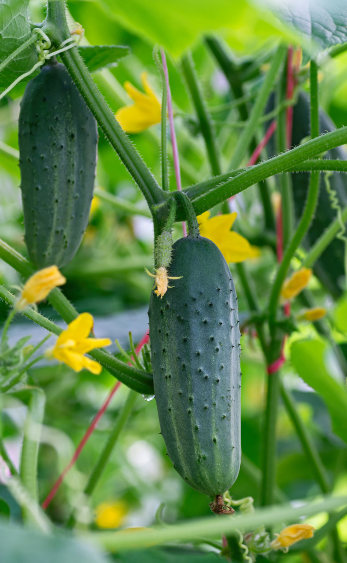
### what length is the ripening cucumber at pixel 198,365
Give it in centimetres.
About 10.8 cm.

### How wide should I open the fingers to get around the yellow flower at pixel 139,108? Give it in centimetres.
About 2.4 cm.

### I want to know how far the ripening cucumber at pixel 198,365 is from the camera. Give it in centimetres.
About 33.6 cm.

